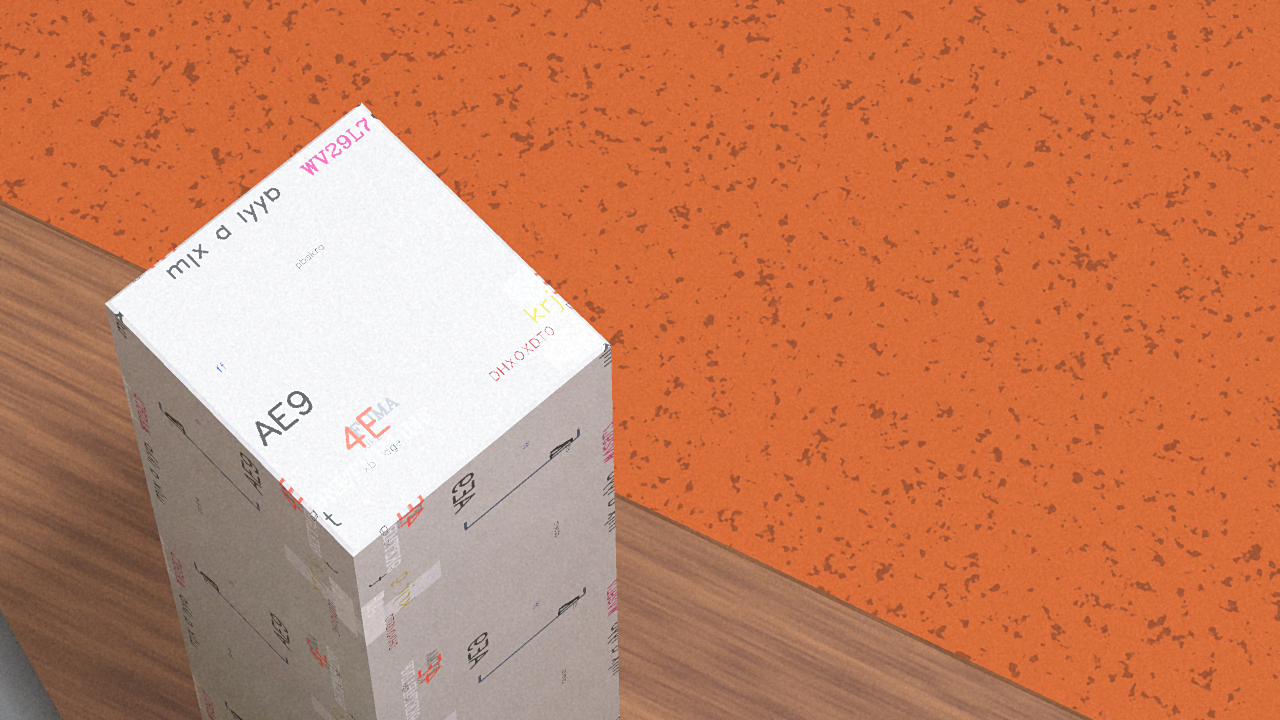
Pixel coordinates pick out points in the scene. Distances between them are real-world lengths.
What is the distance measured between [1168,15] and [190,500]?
1303mm

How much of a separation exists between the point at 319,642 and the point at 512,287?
0.293 feet

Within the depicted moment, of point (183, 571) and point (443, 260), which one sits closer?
point (443, 260)

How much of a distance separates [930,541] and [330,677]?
1.14 meters

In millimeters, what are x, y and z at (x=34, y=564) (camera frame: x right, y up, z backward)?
(-140, -47, -1080)

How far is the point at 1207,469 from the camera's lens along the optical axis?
2065 millimetres

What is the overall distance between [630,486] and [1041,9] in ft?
1.01

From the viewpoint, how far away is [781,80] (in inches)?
84.80

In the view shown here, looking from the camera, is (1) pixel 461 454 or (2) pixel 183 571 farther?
(2) pixel 183 571

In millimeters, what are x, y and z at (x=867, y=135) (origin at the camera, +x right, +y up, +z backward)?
(104, 103, -2141)

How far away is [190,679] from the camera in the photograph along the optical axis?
1067 mm

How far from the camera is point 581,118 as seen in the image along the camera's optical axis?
2146mm

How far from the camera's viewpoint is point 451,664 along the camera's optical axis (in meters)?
0.93

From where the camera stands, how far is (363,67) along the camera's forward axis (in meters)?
2.16

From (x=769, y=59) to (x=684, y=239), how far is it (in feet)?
0.33

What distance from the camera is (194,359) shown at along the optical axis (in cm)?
86.6

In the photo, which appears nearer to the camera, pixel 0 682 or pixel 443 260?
pixel 443 260

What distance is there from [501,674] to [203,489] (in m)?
0.08

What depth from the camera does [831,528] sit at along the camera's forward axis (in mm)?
2053

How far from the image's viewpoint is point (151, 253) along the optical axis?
6.940ft

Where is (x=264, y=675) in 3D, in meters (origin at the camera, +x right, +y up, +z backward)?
(-0.078, -0.066, -0.974)
